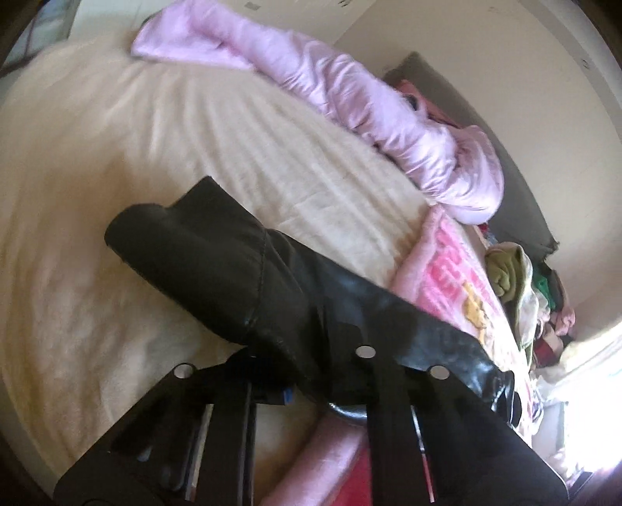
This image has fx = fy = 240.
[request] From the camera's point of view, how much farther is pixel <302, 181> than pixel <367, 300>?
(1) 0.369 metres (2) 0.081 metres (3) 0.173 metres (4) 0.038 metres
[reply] (2)
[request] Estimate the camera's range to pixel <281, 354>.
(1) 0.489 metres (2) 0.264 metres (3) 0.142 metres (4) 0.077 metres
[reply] (4)
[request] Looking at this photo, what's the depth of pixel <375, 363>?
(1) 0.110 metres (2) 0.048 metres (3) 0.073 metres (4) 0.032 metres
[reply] (3)
